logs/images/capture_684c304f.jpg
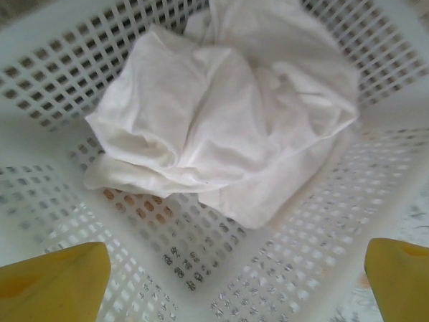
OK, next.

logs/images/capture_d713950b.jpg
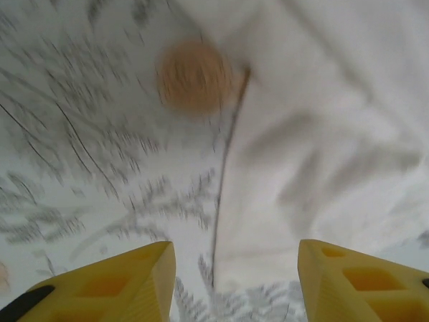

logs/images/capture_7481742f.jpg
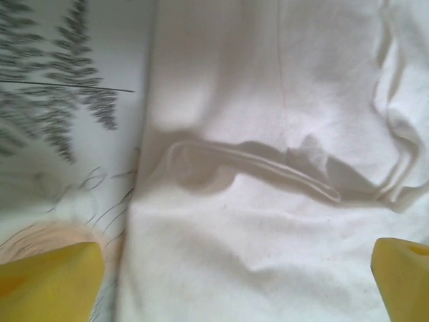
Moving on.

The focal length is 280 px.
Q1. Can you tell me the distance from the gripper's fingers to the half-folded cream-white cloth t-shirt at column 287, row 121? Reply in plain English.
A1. The gap from the gripper tips to the half-folded cream-white cloth t-shirt at column 287, row 121 is around 7.3 centimetres.

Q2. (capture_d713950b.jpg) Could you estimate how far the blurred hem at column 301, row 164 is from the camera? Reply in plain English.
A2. By my estimate, the blurred hem at column 301, row 164 is 17.0 centimetres from the camera.

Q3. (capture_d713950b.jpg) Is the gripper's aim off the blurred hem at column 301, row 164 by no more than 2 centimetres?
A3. No.

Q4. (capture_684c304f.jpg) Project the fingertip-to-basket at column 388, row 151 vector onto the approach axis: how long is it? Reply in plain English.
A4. The remaining forward travel before the fingers are even with the basket at column 388, row 151 is 17.1 centimetres.

